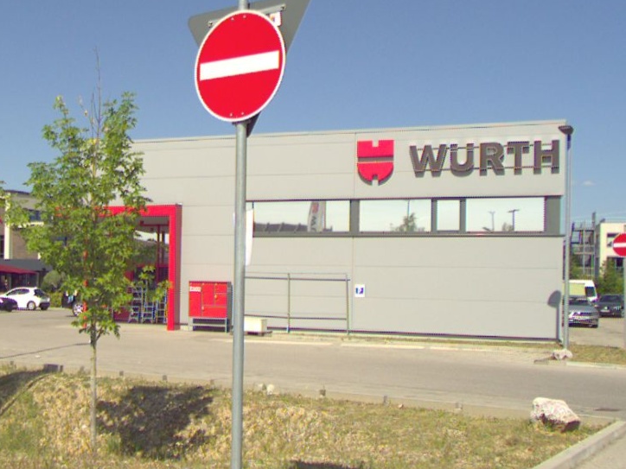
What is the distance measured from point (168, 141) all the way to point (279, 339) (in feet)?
29.3

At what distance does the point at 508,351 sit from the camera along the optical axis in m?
24.0

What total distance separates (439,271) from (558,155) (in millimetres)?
4758

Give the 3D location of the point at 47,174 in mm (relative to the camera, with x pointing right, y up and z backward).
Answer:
(-3560, 794, -11247)

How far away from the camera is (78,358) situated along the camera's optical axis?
19.7 metres

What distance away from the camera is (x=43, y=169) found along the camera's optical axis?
11.2m

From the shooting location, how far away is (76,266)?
11.7 m

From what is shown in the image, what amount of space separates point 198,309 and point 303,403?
17.0m

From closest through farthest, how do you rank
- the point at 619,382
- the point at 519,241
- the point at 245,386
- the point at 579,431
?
the point at 579,431
the point at 245,386
the point at 619,382
the point at 519,241

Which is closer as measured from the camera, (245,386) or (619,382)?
(245,386)

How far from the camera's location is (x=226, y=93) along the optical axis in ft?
16.1

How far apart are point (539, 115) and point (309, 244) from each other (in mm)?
7845

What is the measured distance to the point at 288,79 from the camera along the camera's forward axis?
4.73 metres

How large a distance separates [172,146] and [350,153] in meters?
6.28

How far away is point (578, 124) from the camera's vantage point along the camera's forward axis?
2424cm

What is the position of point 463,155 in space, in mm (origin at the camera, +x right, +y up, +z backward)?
(4557, 2387, -28910)

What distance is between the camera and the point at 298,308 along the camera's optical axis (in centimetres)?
2959

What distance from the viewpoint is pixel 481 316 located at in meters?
28.5

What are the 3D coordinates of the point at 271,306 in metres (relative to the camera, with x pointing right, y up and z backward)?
(-1.42, -2.36, -29.74)

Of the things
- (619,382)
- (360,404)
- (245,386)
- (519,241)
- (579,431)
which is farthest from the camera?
(519,241)

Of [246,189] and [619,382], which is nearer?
[619,382]

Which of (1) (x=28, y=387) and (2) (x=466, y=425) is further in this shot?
(1) (x=28, y=387)

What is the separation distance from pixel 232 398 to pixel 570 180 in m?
17.4
